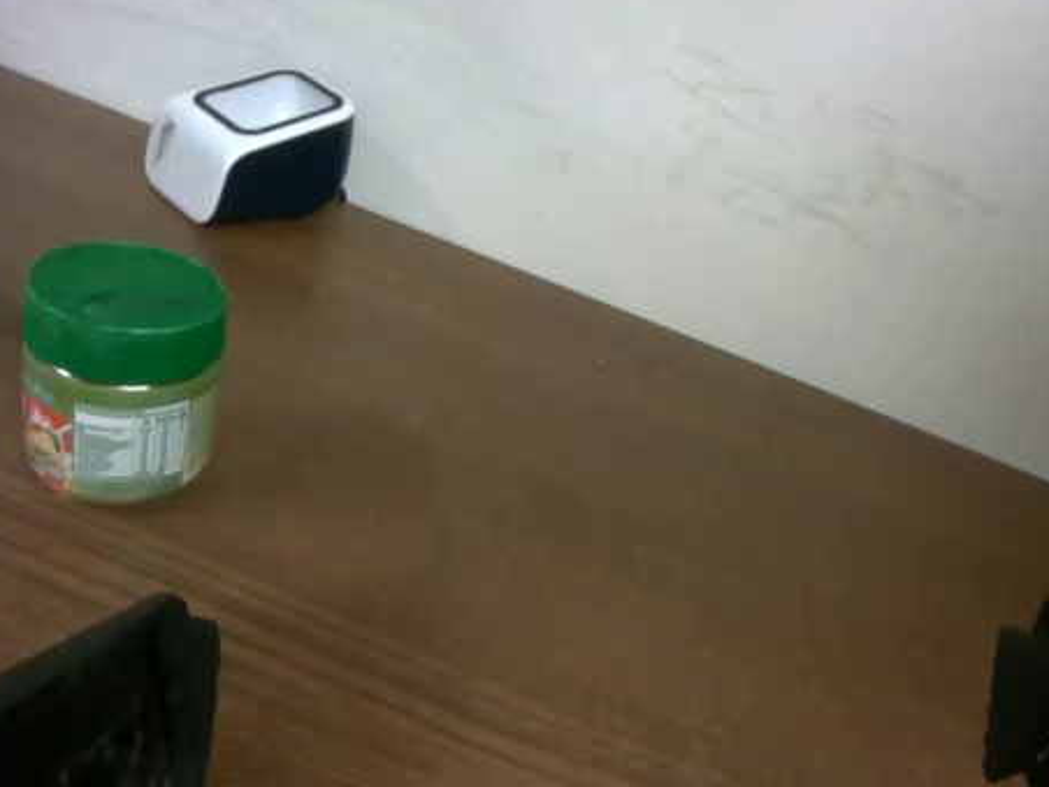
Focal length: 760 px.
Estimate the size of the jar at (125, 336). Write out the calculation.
Actual span ≈ 10.0 cm
Endpoints: (125, 244), (125, 502)
Span in the image = 502 - 244 = 258 px
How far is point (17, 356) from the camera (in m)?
0.346
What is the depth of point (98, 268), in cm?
27.7
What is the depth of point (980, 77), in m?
0.527
